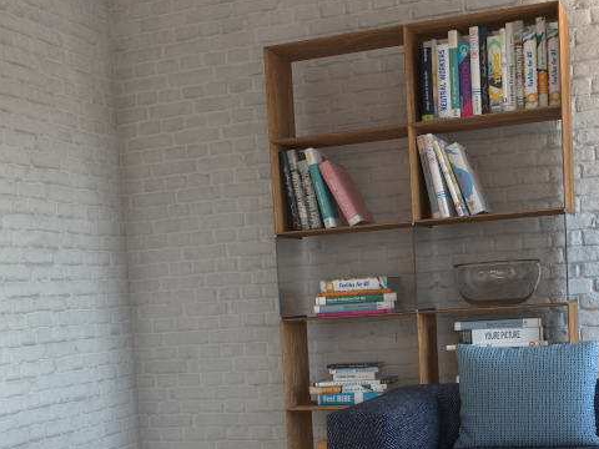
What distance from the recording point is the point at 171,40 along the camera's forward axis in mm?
5834

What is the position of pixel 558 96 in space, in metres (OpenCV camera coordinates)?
(1.10, -0.53, 4.84)

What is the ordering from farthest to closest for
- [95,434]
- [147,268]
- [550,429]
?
[147,268] > [95,434] > [550,429]

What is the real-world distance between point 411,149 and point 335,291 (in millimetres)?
732

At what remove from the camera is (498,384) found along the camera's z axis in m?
4.03

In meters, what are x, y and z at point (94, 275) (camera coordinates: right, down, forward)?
(-1.04, 0.25, 5.51)

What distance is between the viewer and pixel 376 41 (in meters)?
5.23

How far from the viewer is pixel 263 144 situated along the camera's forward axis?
5635 mm

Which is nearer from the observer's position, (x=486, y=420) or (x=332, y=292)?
(x=486, y=420)

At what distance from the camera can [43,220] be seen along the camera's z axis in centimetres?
513

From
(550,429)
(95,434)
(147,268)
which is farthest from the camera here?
(147,268)

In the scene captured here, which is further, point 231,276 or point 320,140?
point 231,276

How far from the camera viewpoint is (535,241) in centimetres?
516

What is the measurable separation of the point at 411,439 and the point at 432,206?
1.54 meters

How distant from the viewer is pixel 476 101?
4937mm

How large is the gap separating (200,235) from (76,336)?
34.3 inches

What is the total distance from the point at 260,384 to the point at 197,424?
43 centimetres

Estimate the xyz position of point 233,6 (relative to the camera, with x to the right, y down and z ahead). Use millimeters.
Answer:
(-333, -1071, 5723)

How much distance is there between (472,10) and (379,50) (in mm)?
462

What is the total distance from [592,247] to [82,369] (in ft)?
8.16

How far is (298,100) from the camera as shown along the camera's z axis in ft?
18.3

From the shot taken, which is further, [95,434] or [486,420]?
[95,434]

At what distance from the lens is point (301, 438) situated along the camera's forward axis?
17.2ft
